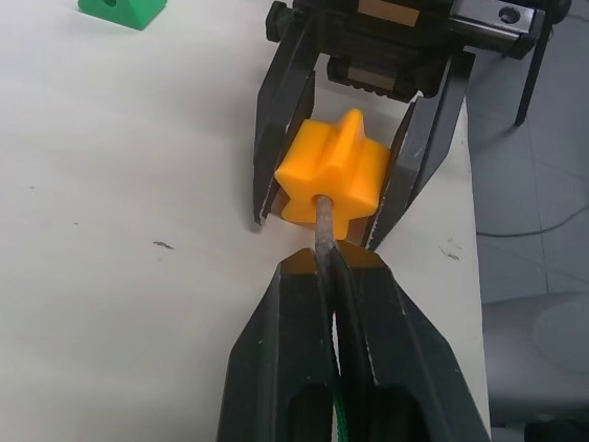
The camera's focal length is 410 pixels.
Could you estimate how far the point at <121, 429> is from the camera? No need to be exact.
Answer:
I'd say 10 centimeters.
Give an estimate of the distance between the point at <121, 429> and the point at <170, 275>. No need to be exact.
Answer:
That's roughly 4 centimeters.
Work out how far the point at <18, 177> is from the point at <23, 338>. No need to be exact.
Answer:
~6 centimeters
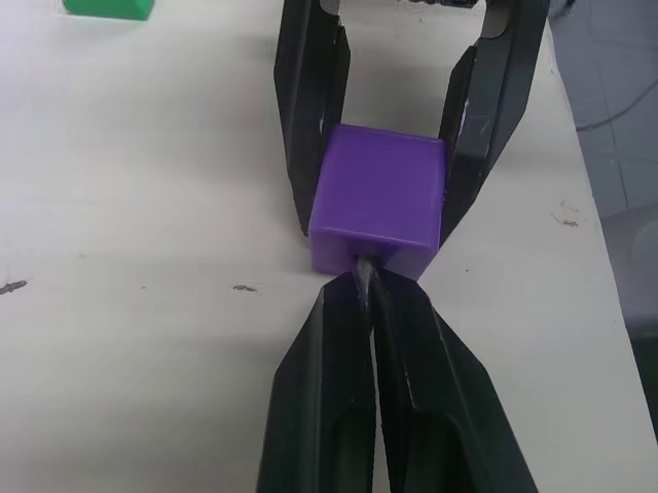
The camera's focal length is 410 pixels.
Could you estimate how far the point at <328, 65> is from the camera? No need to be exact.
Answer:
I'd say 10 centimeters.
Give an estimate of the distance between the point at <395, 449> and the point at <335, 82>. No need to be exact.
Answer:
That's roughly 8 centimeters.
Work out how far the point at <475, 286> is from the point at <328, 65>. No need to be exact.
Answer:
~7 centimeters
